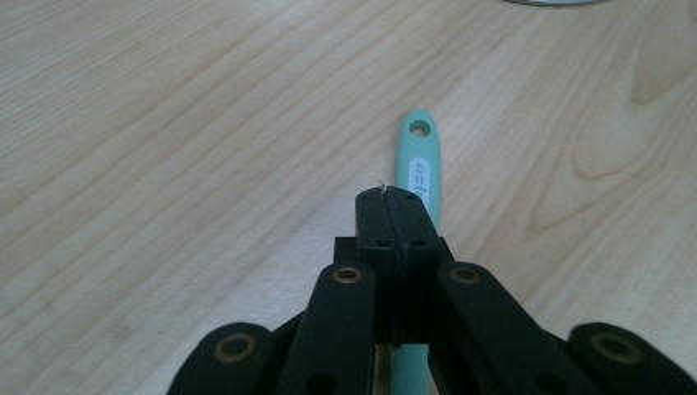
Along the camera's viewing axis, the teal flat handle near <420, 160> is 11.8 cm out.
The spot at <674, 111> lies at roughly 13.6 cm from the camera.
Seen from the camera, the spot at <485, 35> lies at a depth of 14.8 cm.
